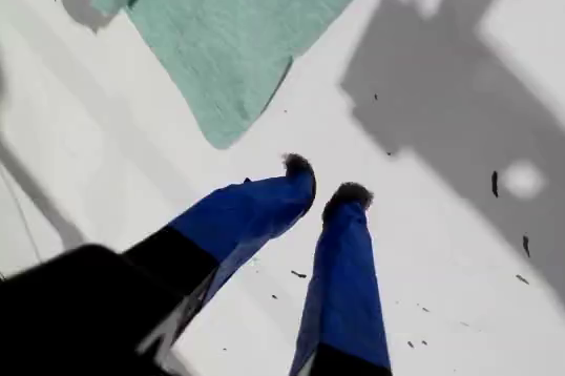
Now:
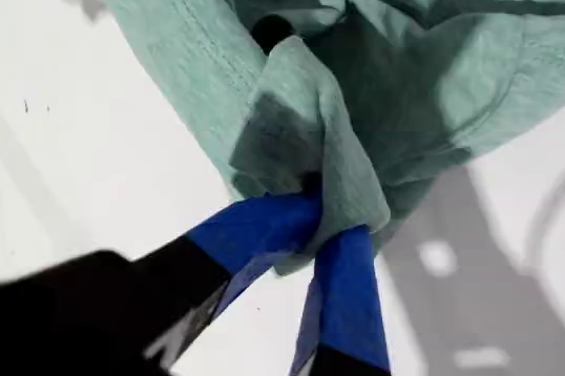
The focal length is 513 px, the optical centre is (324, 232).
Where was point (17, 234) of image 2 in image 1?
[68, 129]
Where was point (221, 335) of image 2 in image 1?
[252, 157]
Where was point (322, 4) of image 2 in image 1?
out of view
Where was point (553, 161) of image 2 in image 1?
out of view
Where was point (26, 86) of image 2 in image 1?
out of view
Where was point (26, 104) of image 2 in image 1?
out of view
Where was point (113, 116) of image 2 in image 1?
out of view
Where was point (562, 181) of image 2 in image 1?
out of view
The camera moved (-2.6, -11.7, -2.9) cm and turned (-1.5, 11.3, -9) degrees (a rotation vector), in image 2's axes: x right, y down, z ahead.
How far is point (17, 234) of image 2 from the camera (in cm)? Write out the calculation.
Same point in image 1: (68, 129)
Lens distortion: small
With the camera's turn undone = (68, 129) rotated by (1.5, -11.3, 9) degrees = (-52, 48)
Shift in y = 48 - 234 = -186 px
Pixels from centre = 48 - 232 = -184 px
Depth = (focal length × move down - pixels from centre × move ahead) / shift = (513 × (-11.7) - (-184) × (-2.9)) / (-186) = (-6002.1 - 533.6) / (-186) = -6535.7 / (-186) = 35.1 cm
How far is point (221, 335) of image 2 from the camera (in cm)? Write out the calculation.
Same point in image 1: (252, 157)
Lens distortion: small
With the camera's turn undone = (252, 157) rotated by (1.5, -11.3, 9) degrees = (159, 120)
Shift in y = 120 - 335 = -215 px
Pixels from centre = 120 - 232 = -112 px
Depth = (focal length × move down - pixels from centre × move ahead) / shift = (513 × (-11.7) - (-112) × (-2.9)) / (-215) = (-6002.1 - 324.8) / (-215) = -6326.9 / (-215) = 29.4 cm
